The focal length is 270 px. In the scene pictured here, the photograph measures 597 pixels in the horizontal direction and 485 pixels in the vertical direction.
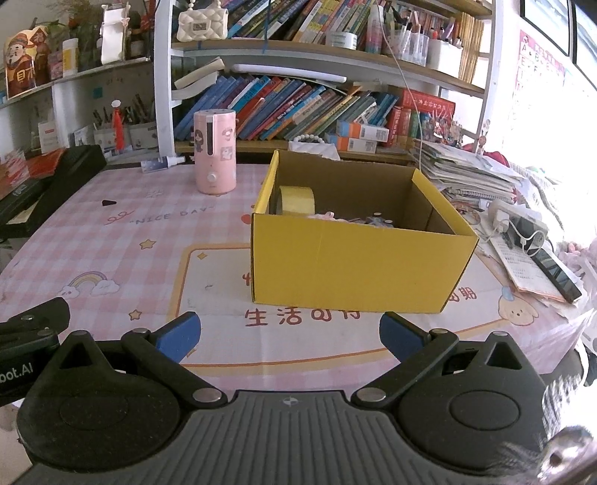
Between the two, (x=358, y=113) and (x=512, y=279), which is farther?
(x=358, y=113)

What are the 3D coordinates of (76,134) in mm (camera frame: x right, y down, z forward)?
(-709, -383, 679)

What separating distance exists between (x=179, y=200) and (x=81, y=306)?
0.959ft

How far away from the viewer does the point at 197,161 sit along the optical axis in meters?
0.510

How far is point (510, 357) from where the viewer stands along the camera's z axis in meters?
0.061

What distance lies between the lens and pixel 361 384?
23.9 cm

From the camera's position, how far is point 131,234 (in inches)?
16.07

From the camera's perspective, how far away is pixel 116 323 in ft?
0.877

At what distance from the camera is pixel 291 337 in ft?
0.926

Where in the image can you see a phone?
(556,274)

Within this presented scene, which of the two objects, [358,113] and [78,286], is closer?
[78,286]

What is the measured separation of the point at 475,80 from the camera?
0.630m

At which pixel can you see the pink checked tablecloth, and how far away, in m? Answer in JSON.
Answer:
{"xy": [123, 261], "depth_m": 0.354}

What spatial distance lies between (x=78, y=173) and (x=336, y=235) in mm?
680

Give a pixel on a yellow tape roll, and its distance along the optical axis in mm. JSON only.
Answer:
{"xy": [297, 199], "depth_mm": 357}

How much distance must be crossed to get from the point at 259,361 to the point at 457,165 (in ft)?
1.966

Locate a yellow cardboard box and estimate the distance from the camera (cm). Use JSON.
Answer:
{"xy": [358, 268], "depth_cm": 26.9}

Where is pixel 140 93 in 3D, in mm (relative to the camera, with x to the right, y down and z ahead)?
(-521, -547, 774)

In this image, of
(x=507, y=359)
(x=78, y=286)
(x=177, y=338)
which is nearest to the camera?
(x=507, y=359)

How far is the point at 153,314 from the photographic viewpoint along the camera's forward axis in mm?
286

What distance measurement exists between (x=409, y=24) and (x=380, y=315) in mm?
715
